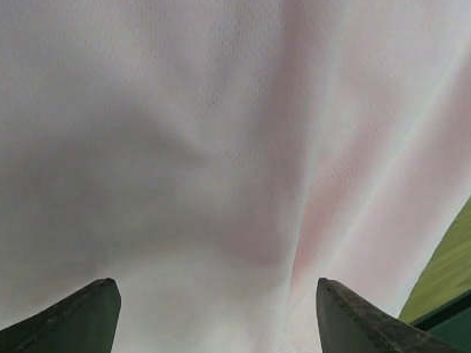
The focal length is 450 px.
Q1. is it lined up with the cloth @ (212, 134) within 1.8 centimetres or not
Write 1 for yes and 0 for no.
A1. 0

